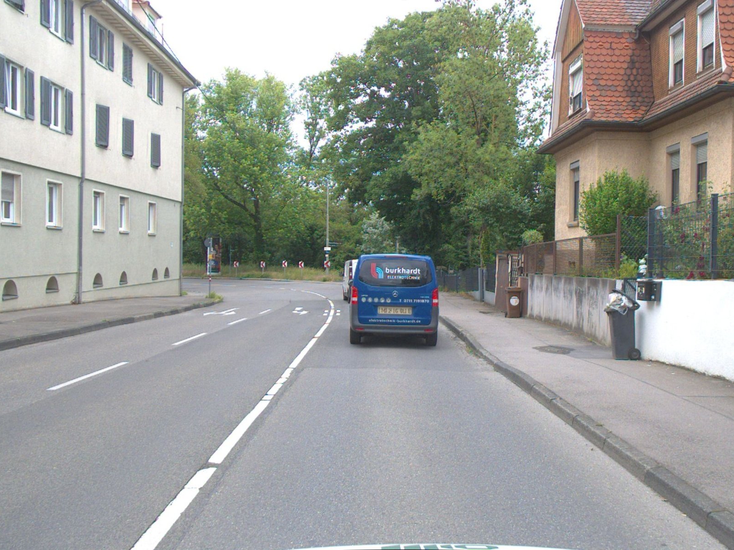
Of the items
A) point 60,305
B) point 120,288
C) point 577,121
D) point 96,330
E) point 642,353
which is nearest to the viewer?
point 642,353

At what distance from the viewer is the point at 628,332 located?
12.5 m

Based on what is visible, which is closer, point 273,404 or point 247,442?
point 247,442

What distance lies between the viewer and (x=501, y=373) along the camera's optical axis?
1144 centimetres

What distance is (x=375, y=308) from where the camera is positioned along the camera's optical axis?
575 inches

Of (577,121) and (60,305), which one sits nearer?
(577,121)

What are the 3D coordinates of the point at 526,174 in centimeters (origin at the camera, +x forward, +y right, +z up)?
(2884, 626, 375)

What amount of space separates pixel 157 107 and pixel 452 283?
58.1 ft

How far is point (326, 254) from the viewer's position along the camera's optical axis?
239 ft

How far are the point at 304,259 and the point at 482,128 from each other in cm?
3959

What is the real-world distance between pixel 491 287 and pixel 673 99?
514 inches

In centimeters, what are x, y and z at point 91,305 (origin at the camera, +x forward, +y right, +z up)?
(2560, -935, -99)

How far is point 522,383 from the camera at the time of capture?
398 inches

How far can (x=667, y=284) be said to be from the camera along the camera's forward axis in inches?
465

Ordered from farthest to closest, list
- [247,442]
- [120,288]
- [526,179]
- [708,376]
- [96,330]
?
[120,288]
[526,179]
[96,330]
[708,376]
[247,442]

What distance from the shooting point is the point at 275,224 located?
72.7 meters

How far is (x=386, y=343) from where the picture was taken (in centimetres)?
1568

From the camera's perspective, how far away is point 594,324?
15.6 meters

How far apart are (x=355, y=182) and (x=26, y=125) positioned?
24.8m

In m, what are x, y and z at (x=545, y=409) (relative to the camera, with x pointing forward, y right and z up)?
(8.31, 2.02, -1.45)

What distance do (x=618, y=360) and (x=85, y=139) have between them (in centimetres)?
2086

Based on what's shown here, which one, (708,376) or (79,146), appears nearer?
(708,376)

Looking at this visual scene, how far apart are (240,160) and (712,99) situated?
55842mm
